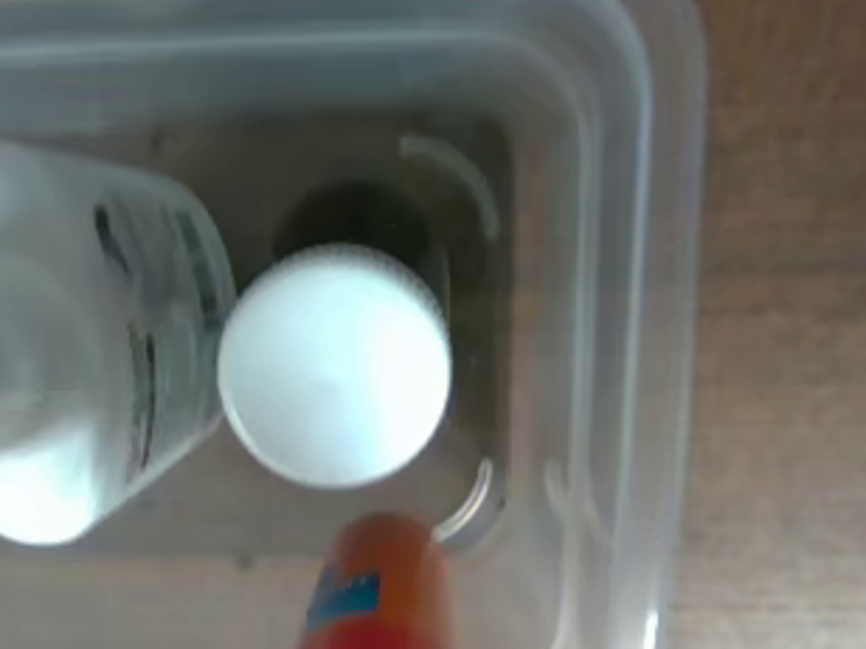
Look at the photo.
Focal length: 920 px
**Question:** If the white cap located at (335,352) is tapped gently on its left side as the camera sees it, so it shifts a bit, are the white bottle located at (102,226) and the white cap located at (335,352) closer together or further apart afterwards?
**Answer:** further apart

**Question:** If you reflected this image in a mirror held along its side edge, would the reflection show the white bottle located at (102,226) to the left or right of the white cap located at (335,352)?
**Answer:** right

